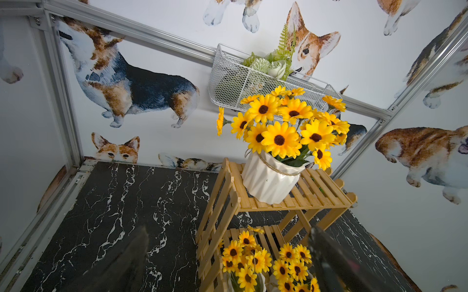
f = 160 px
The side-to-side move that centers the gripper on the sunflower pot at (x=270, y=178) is 65 mm right.
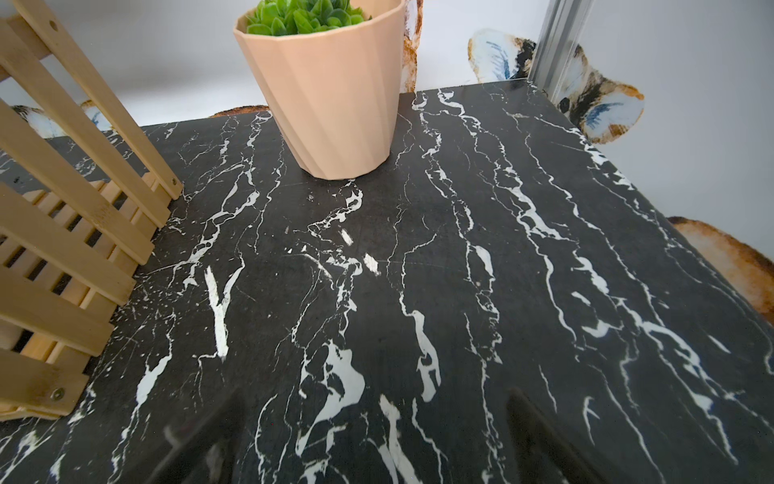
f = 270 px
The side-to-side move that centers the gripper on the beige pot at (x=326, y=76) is 37 mm left.
